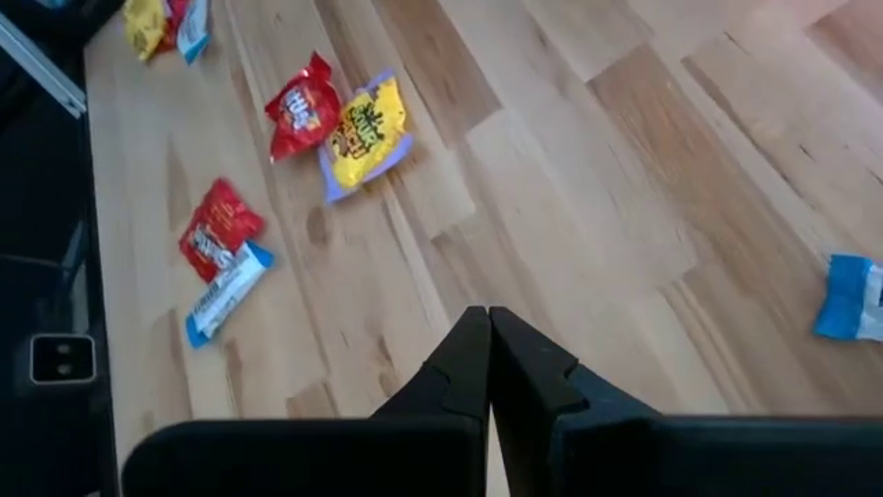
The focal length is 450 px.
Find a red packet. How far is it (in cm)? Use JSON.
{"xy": [301, 109], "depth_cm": 32.4}
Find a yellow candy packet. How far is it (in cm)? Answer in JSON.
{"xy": [369, 142], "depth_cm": 29.9}
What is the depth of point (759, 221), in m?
0.200
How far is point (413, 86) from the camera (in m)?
0.309
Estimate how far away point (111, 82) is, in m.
0.513
